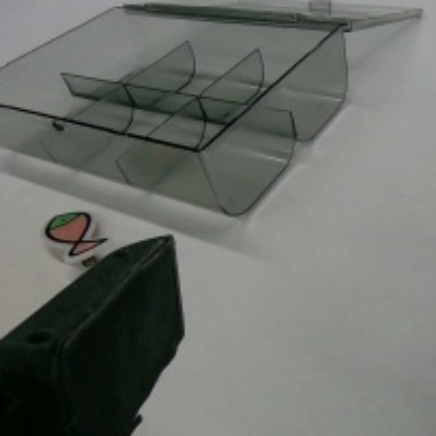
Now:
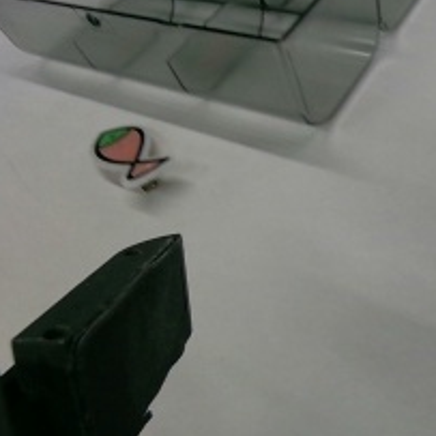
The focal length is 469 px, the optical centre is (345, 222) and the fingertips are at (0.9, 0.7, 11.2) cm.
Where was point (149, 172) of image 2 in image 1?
[89, 250]
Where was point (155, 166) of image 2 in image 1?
[95, 245]
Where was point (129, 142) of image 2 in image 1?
[76, 225]
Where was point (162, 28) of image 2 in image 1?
[113, 136]
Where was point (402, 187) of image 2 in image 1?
[299, 268]
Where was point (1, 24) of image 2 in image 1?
out of view
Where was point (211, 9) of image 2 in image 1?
[163, 118]
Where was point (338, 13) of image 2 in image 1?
[258, 127]
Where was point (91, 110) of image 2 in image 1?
[48, 197]
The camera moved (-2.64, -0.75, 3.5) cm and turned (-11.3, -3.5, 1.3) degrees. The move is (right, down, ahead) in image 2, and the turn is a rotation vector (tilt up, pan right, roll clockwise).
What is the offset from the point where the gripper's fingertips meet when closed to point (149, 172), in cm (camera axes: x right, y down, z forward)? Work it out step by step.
In image 1: (89, 250)
Lens distortion: small
Corrected for the turn = (89, 250) rotated by (11.3, 3.5, -1.3) degrees = (123, 163)
Disparity in x = 123 - 149 = -26 px
Pixels from centre = 123 - 345 = -222 px
Depth = (focal length * move right - pixels from centre * move ahead) / disparity = (469 * (-2.64) - (-222) * 3.5) / (-26) = (-1238.16 - (-777)) / (-26) = -461.16 / (-26) = 17.7 cm
Right of the camera = (x - centre x) * depth / focal length = (149 - 345) * 17.7 / 469 = -7.4 cm
Down from the camera = (y - centre y) * depth / focal length = (172 - 222) * 17.7 / 469 = -1.9 cm
From the fingertips = (right, down, depth) - fingertips = (-7.4, -1.9, 17.7) - (0.9, 0.7, 11.2) = (-8.3, -2.6, 6.5) cm
Would closing now pinch that exact spot? no
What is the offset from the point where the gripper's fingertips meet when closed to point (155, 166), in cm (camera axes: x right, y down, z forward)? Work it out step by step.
In image 1: (95, 245)
Lens distortion: small
Corrected for the turn = (95, 245) rotated by (11.3, 3.5, -1.3) degrees = (128, 158)
Disparity in x = 128 - 155 = -27 px
Pixels from centre = 128 - 345 = -217 px
Depth = (focal length * move right - pixels from centre * move ahead) / disparity = (469 * (-2.64) - (-217) * 3.5) / (-27) = (-1238.16 - (-759.5)) / (-27) = -478.66 / (-27) = 17.7 cm
Right of the camera = (x - centre x) * depth / focal length = (155 - 345) * 17.7 / 469 = -7.2 cm
Down from the camera = (y - centre y) * depth / focal length = (166 - 222) * 17.7 / 469 = -2.1 cm
From the fingertips = (right, down, depth) - fingertips = (-7.2, -2.1, 17.7) - (0.9, 0.7, 11.2) = (-8.1, -2.8, 6.5) cm
Would closing now pinch that exact spot? no
